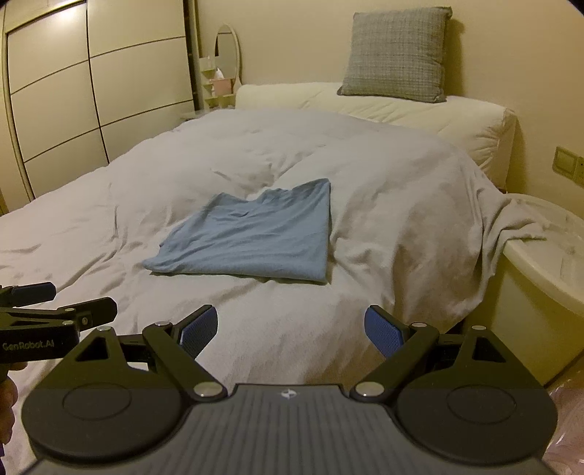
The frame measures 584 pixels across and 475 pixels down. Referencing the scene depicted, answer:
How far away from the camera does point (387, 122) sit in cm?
83.7

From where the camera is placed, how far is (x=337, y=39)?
3.443 ft

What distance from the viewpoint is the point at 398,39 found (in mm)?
703

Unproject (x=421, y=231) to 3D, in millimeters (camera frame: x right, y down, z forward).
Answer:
(230, -32, 432)

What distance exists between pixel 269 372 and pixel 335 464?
275 millimetres

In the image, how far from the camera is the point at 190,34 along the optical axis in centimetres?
187.3

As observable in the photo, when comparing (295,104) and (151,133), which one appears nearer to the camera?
(295,104)

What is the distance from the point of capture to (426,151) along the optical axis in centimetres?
60.0

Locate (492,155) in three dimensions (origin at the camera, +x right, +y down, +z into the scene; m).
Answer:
(0.654, -0.304, 0.655)

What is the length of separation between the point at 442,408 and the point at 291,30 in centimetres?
176.6

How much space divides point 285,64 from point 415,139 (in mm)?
1153

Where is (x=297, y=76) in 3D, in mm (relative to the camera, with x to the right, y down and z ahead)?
(59, -1009, 1366)

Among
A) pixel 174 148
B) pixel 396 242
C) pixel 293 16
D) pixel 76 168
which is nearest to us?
pixel 396 242

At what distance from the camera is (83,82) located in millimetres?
1393

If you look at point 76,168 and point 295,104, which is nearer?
point 295,104

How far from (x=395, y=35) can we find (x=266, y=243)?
2.961 feet

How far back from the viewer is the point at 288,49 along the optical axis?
1.31 m

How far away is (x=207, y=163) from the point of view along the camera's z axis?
71.4cm

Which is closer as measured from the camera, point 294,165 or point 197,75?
point 294,165

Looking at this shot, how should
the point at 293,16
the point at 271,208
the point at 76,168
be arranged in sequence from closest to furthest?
the point at 271,208, the point at 293,16, the point at 76,168

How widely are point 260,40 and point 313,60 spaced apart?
0.54 meters

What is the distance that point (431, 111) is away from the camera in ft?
2.41

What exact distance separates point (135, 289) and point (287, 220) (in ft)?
0.99
